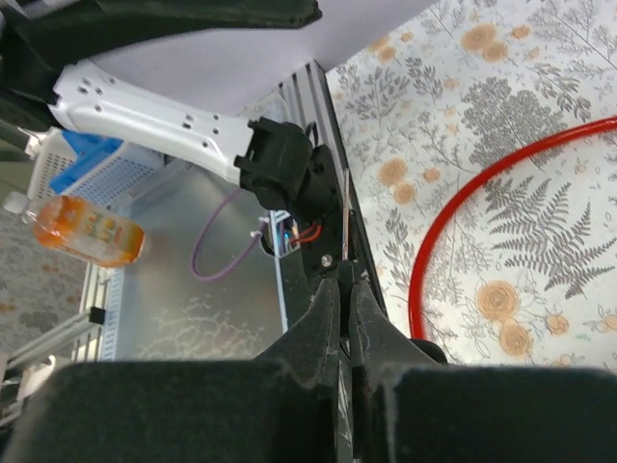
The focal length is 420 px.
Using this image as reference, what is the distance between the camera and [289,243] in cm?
57.7

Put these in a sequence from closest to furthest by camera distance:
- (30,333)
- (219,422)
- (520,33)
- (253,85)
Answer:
1. (219,422)
2. (520,33)
3. (253,85)
4. (30,333)

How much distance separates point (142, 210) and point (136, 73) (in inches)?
10.22

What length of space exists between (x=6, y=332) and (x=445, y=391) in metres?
2.285

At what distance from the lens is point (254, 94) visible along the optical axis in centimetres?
77.8

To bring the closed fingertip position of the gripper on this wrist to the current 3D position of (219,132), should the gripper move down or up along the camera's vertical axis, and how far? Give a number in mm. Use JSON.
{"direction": "up", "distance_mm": 125}

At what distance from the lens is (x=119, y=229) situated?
74.8 centimetres

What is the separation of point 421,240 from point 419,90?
22.8cm

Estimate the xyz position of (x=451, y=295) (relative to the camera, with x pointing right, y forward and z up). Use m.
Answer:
(0.148, 0.419, -0.066)

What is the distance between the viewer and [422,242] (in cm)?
45.3

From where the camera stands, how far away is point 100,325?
29.75 inches

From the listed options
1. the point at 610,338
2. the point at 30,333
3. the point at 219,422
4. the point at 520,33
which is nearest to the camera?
the point at 219,422

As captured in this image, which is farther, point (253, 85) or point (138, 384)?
point (253, 85)

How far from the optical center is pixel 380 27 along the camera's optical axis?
2.230 feet

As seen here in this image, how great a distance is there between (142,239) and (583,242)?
27.41 inches

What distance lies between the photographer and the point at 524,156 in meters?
0.430

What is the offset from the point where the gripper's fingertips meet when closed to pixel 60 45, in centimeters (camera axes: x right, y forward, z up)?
(-12.8, 5.6, 10.6)

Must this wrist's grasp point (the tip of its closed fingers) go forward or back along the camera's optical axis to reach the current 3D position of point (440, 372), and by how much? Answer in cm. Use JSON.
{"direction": "back", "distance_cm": 11.6}

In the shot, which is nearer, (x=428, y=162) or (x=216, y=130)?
(x=216, y=130)

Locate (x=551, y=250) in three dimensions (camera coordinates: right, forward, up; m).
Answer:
(0.234, 0.378, -0.018)

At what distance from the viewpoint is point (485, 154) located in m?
0.462

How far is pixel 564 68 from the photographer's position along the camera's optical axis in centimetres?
44.8

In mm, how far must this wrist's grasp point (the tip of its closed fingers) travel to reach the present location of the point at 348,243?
362

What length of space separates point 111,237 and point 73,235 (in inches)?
2.26

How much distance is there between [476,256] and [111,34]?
364mm

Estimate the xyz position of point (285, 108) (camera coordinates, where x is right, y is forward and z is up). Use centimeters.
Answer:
(-3.7, 72.0, 20.9)

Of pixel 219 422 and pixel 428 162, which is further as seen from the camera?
pixel 428 162
